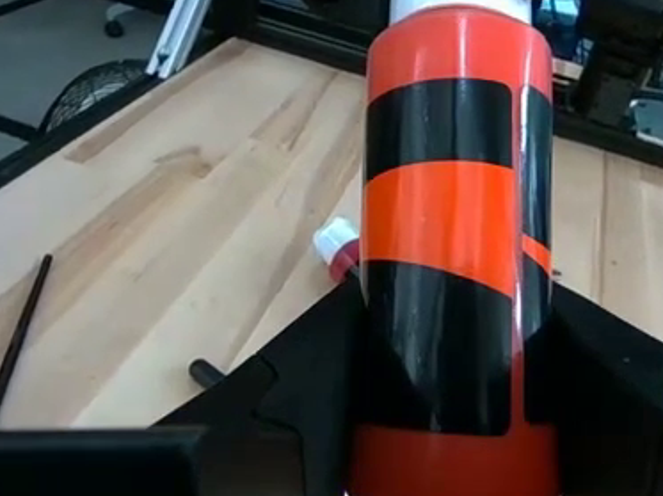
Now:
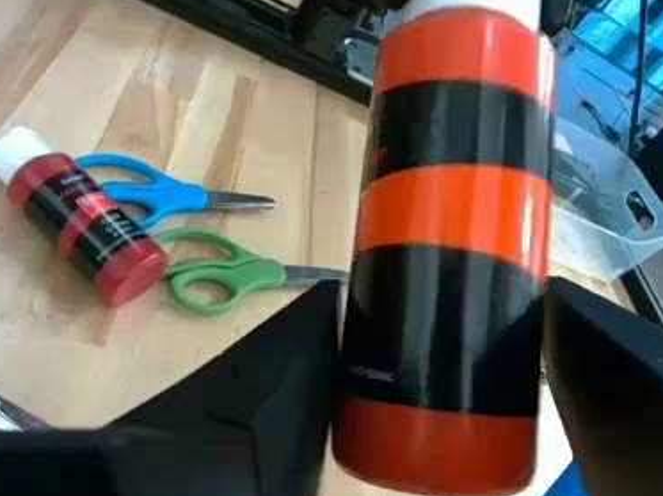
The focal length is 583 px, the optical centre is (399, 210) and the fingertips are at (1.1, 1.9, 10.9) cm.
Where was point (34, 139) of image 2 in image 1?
[347, 227]
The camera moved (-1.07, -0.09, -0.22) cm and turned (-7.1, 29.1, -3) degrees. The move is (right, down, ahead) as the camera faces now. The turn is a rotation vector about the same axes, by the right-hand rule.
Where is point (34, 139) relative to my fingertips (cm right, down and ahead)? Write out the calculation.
In image 1: (347, 227)
Lens distortion: small, but the shift is too small to rely on once the turn is undone
Depth by eye ≈ 28.1 cm
Right of the camera ≈ -17.8 cm
Down from the camera ≈ -3.4 cm
From the fingertips = (right, down, depth) − fingertips = (-17.8, -3.4, 28.1) − (1.1, 1.9, 10.9) = (-18.9, -5.3, 17.2) cm
Is that point where the fingertips would close? no
